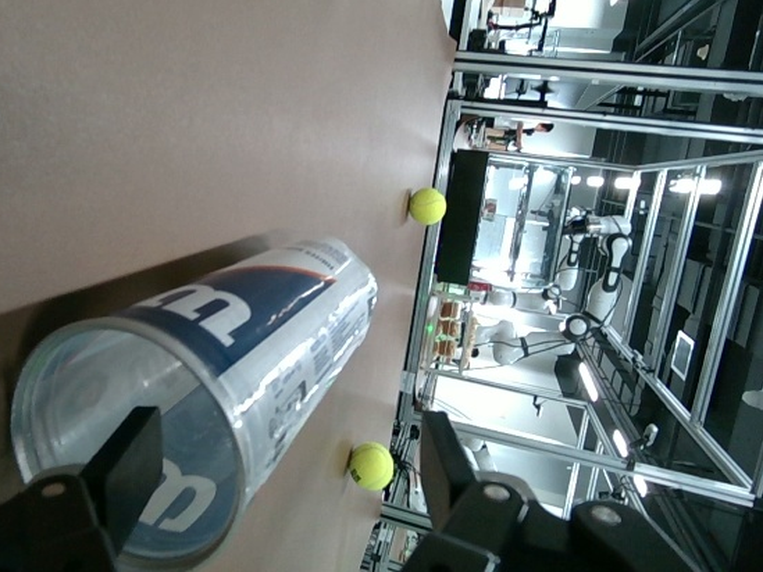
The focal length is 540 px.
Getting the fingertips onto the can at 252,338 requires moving 1.3 cm left, 3.2 cm up and 0.9 cm forward.
